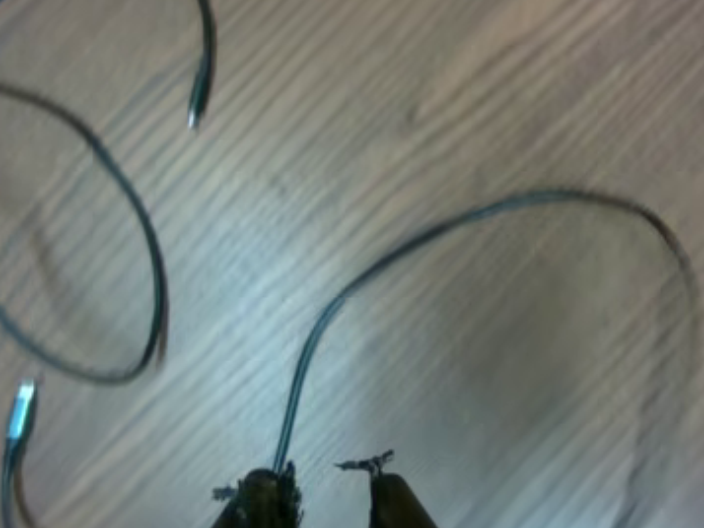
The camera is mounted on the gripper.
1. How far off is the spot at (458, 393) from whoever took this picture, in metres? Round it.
~0.34 metres
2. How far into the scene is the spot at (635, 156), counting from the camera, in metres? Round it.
~0.35 metres
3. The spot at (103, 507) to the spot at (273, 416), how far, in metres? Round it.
~0.10 metres
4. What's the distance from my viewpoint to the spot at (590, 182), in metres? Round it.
~0.35 metres
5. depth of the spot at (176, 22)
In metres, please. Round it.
~0.36 metres
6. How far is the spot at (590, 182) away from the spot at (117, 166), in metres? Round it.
~0.26 metres
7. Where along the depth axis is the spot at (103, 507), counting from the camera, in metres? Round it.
~0.34 metres
